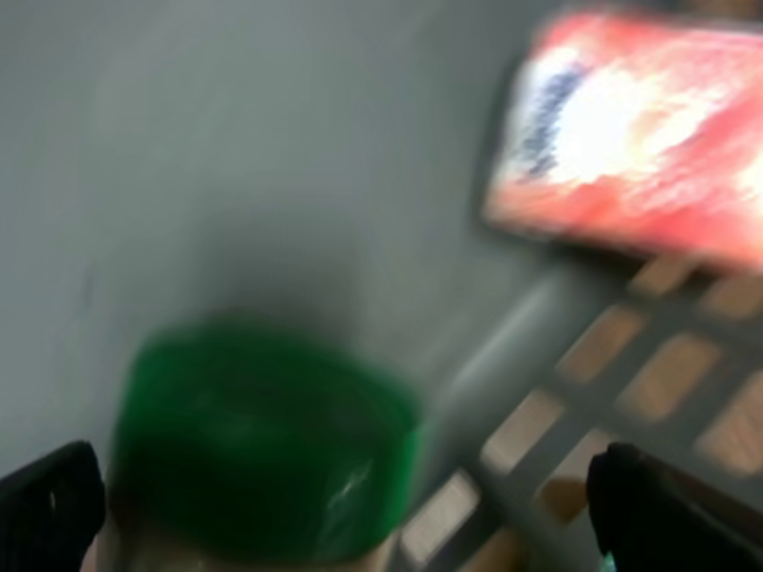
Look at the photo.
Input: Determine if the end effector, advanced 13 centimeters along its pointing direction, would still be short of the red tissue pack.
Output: No
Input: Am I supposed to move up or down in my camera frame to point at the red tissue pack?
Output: Up
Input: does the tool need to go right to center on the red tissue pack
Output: Yes
